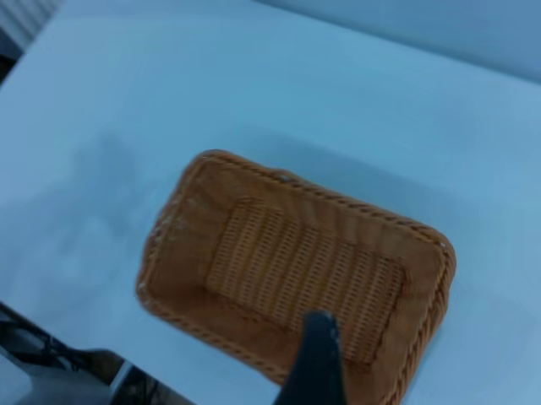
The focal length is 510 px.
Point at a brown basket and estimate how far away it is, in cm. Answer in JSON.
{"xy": [296, 270], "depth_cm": 63.4}
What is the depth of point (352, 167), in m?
0.720
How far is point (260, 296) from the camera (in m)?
0.637
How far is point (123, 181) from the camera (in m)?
0.796
